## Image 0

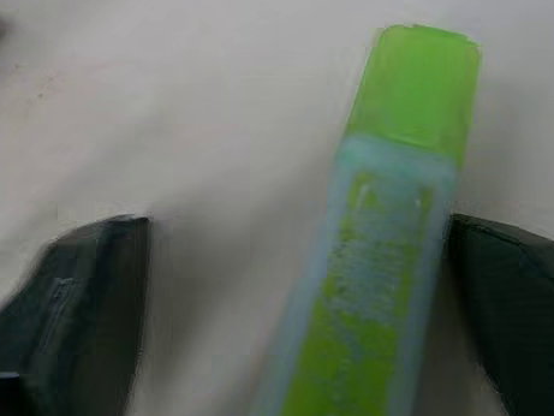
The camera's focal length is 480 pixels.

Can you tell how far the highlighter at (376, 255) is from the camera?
It's 8.0 centimeters away.
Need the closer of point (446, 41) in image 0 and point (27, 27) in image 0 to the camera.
Point (446, 41) in image 0 sits closer.
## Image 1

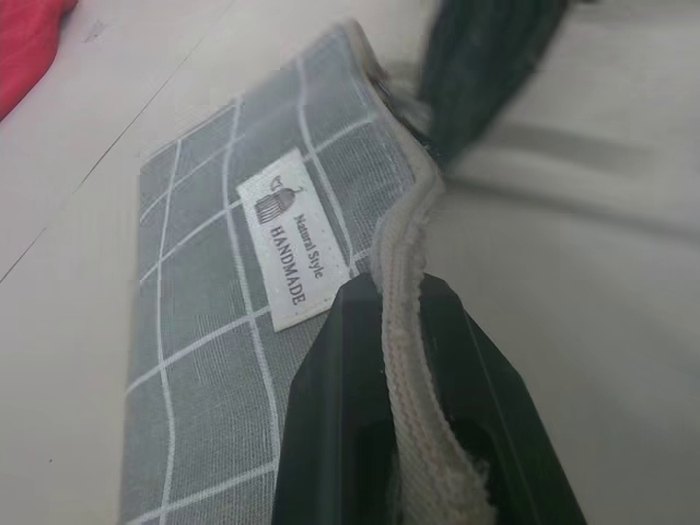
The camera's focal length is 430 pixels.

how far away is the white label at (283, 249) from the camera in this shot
It's about 12.0 centimeters away.
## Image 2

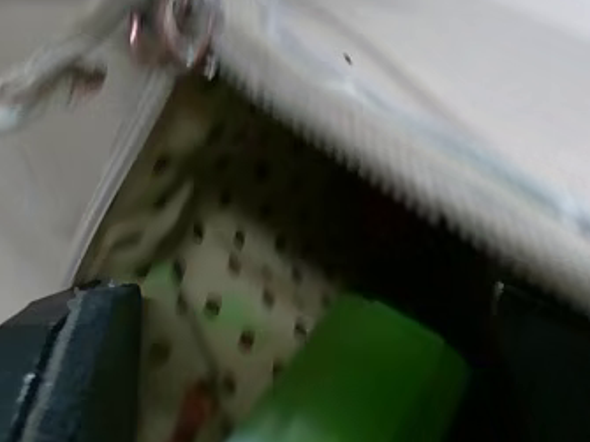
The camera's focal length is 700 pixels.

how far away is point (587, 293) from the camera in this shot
I'd say 7.4 centimeters.
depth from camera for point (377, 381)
Around 9.5 centimeters.
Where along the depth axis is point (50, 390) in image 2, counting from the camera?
Somewhere near 6.5 centimeters.
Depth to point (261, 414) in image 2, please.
It's 9.2 centimeters away.
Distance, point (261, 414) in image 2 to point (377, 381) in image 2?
My estimate is 1.6 centimeters.
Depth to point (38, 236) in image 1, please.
Point (38, 236) in image 1 sits about 23.2 centimeters away.
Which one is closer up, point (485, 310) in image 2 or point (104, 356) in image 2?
Point (104, 356) in image 2, I think.
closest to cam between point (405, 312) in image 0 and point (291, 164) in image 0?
Point (405, 312) in image 0 is closer to the camera.
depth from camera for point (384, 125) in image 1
Its depth is about 11.8 centimeters.
